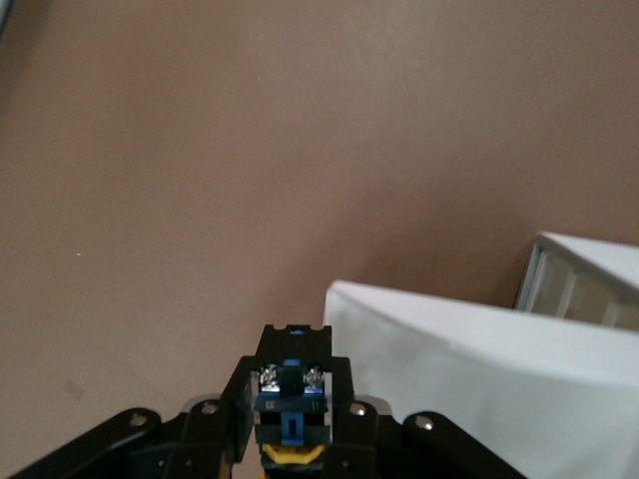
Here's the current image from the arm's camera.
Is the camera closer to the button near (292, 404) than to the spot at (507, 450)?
yes
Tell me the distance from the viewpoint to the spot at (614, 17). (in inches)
13.4 inches
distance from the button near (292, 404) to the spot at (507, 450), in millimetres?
143 millimetres
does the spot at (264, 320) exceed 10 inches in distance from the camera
yes
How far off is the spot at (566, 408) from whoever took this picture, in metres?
0.187 metres
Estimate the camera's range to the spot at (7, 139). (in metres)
0.473 metres
